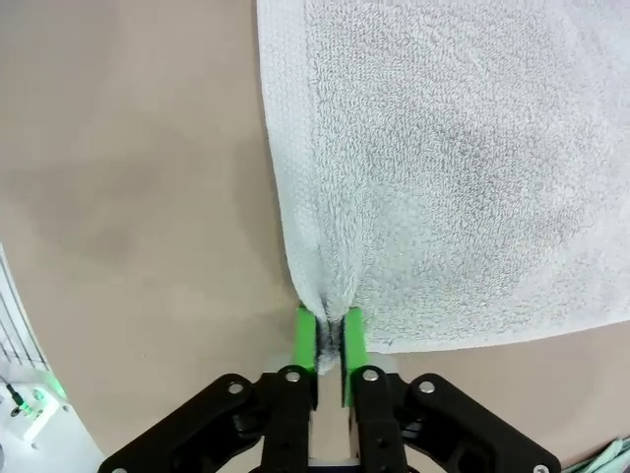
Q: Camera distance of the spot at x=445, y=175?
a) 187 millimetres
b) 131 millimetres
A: b)
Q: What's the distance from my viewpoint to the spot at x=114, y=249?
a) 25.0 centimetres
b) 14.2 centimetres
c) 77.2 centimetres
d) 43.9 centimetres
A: b)
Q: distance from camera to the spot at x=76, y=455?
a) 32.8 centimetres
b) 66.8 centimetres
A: a)
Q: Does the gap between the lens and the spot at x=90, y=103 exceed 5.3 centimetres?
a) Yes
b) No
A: a)
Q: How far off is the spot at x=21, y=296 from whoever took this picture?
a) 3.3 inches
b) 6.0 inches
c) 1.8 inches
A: b)
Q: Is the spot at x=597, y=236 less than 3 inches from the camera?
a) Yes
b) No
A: b)
